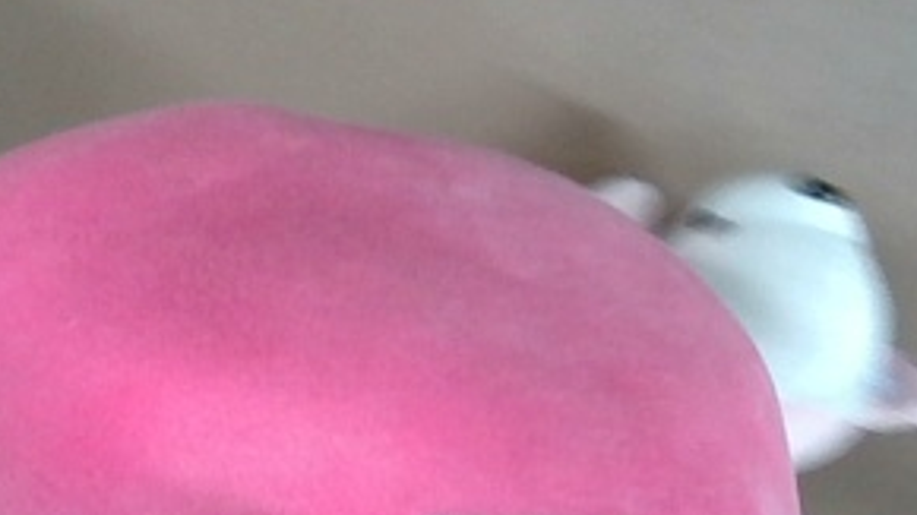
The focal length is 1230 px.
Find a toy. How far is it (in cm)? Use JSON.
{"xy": [785, 248], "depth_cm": 41.7}
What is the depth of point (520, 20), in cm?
51.4
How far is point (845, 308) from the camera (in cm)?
41.7
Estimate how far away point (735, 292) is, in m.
0.42
